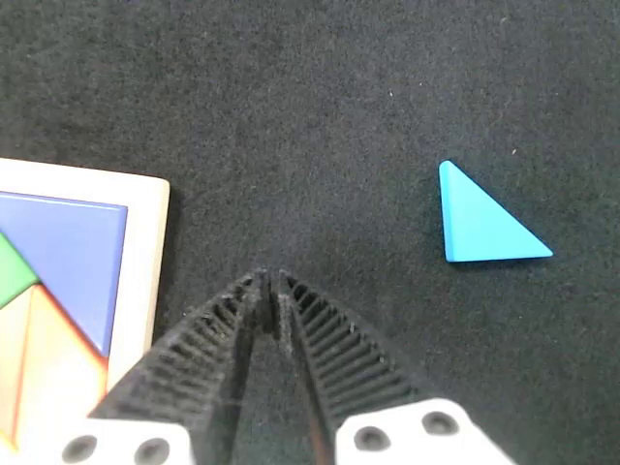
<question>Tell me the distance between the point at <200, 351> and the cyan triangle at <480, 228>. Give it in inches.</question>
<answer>Approximately 3.9 inches.</answer>
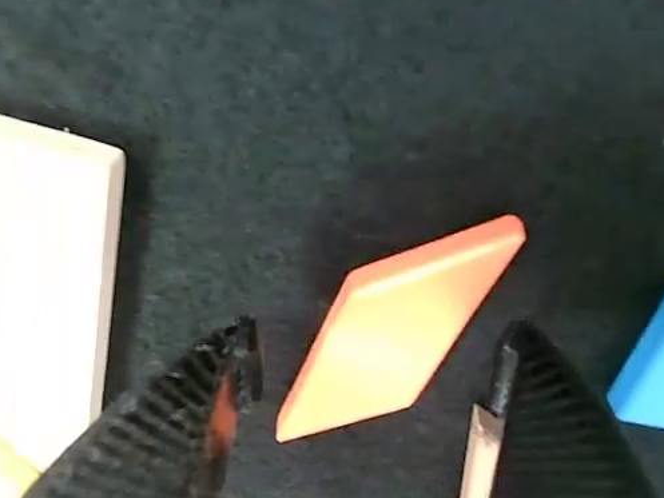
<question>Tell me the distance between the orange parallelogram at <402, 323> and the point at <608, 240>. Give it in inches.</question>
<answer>Approximately 1.7 inches.</answer>
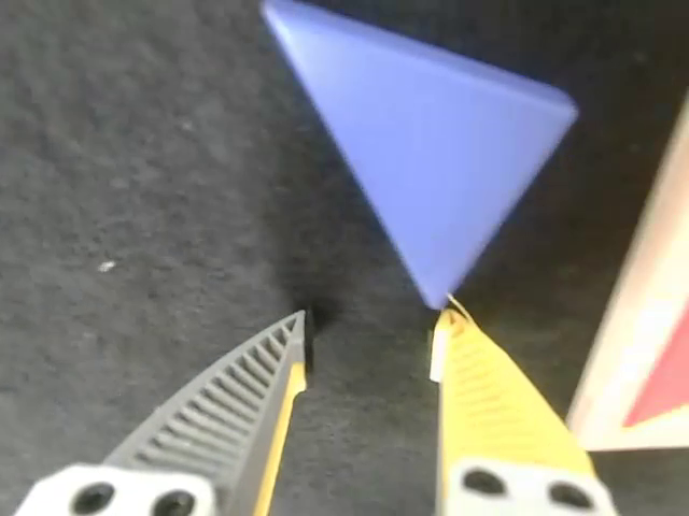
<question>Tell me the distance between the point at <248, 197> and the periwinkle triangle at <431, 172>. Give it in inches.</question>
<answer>Approximately 1.3 inches.</answer>
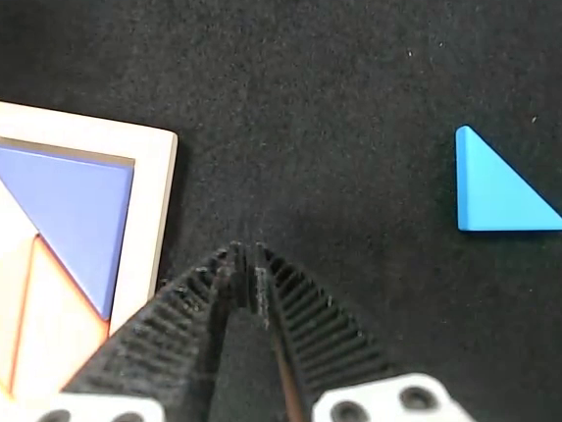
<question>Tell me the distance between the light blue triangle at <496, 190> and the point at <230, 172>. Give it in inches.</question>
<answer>Approximately 3.4 inches.</answer>
